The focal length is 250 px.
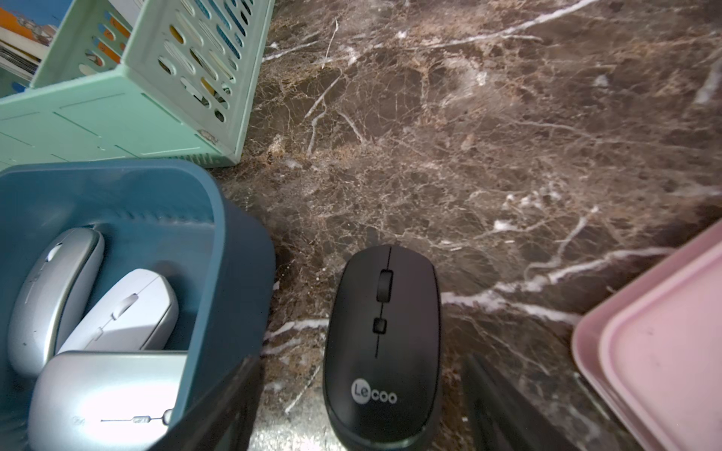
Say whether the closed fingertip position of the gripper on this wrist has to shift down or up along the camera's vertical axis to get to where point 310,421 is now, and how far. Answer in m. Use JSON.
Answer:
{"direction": "down", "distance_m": 0.053}

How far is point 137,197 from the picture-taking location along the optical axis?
0.185m

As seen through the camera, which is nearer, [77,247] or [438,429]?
[438,429]

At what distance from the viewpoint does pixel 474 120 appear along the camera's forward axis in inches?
6.68

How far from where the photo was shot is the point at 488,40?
0.603 feet

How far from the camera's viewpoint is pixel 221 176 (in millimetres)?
215

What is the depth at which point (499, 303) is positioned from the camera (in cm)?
13.6

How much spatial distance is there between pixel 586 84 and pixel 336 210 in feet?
0.569

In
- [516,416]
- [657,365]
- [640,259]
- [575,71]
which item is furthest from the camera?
[575,71]

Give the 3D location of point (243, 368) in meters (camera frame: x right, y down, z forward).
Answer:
(-0.038, 0.044, 0.083)

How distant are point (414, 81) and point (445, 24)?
0.172ft

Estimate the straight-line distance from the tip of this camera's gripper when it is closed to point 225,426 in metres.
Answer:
0.045

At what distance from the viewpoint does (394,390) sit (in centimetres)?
11.1

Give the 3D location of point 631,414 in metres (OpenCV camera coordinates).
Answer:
(0.106, 0.068, 0.098)

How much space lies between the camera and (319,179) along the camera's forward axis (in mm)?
189

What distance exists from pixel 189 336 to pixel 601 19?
34.4 centimetres

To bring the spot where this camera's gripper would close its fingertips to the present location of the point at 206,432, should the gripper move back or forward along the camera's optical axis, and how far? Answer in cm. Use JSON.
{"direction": "back", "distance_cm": 3.3}

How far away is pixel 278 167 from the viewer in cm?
20.2

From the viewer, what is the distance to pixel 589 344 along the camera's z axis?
116 mm

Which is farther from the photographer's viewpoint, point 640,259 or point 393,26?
point 393,26

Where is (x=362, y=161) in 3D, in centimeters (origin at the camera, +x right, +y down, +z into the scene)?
(0.3, -4.4, 18.3)

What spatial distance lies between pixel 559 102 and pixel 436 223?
105 millimetres

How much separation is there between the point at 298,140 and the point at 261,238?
0.089m

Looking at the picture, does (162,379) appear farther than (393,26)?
No

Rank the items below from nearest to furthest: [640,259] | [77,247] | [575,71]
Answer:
[640,259], [575,71], [77,247]

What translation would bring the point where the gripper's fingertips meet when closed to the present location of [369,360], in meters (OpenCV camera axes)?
(0.005, 0.007, 0.021)

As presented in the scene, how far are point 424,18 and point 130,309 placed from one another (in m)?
0.295
